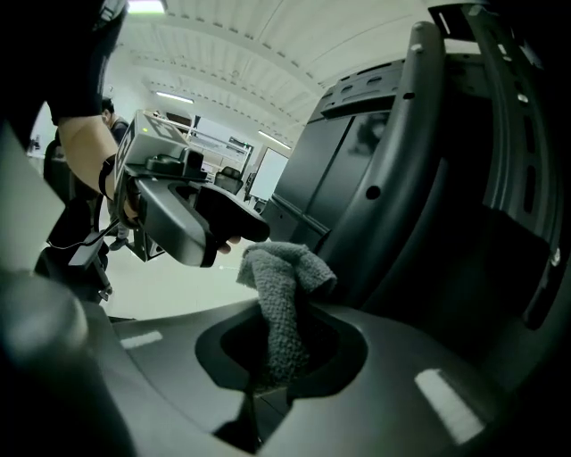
- What's the distance from my viewpoint to the cloth at pixel <281, 294>? Tell me briefly.
- Somewhere near 8.2 cm.
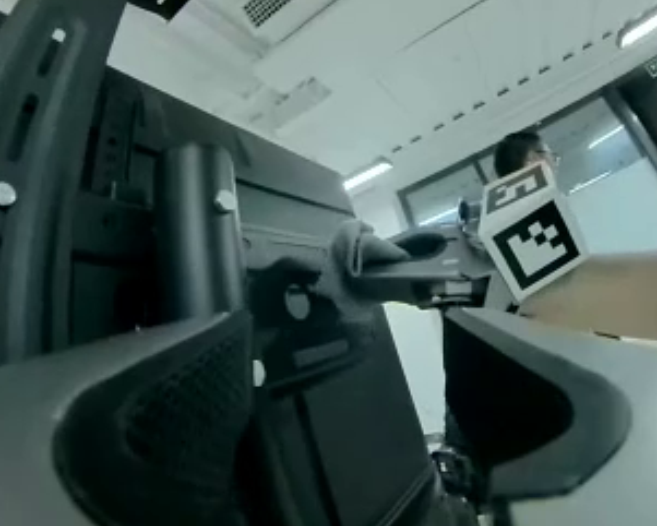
- What's the distance from my viewpoint to the TV stand at pixel <199, 236>? Tell me briefly.
- Somewhere near 17.4 cm.
